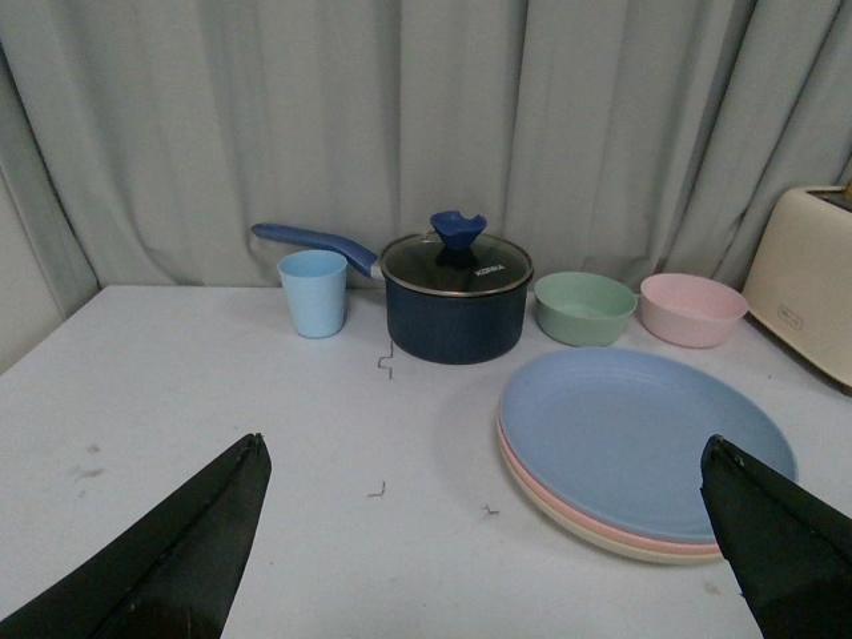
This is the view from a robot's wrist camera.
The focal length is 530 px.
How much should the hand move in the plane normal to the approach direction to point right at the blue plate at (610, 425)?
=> 15.7 centimetres right and 24.4 centimetres down.
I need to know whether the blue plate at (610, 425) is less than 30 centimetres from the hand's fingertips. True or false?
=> False.
